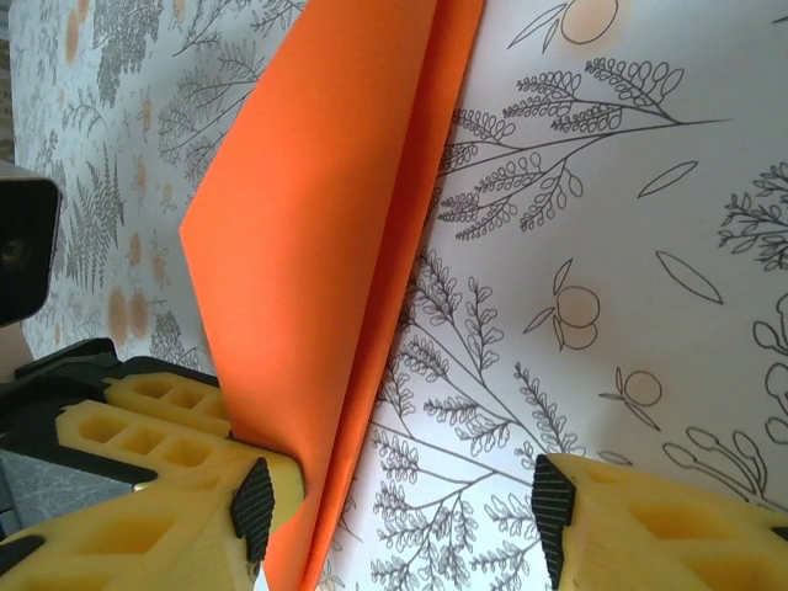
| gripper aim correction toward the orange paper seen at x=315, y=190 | left: 19 millimeters, up: 48 millimeters |
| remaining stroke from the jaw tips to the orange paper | 35 millimeters |
